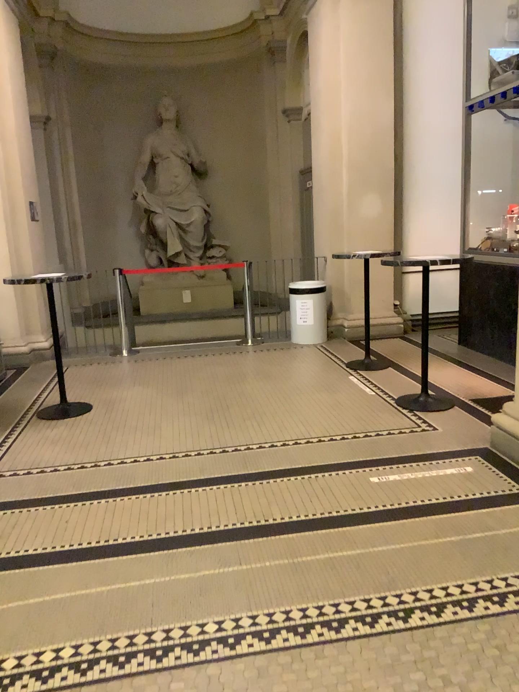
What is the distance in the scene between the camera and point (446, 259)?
4.22 m

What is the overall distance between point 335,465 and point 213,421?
45.0 inches

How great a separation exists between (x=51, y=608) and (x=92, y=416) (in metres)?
2.34

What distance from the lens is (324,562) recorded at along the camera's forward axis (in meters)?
2.41

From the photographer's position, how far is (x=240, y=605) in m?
2.16

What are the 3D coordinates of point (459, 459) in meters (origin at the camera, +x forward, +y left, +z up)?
(3.36, -1.18, -0.71)

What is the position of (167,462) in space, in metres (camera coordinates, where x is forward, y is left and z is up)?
(3.55, 0.56, -0.77)

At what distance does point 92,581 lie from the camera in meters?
2.37

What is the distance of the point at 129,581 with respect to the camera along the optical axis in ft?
7.72

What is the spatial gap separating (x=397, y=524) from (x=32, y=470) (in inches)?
85.8

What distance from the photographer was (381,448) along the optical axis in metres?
3.58

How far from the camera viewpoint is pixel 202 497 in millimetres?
3051

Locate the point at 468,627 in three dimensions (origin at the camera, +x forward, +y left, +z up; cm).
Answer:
(198, -72, -100)

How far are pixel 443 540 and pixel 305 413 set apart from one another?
1.85 metres

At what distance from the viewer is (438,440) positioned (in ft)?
12.0

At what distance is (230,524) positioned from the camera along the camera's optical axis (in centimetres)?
275

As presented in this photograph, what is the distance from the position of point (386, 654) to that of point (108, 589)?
1108mm
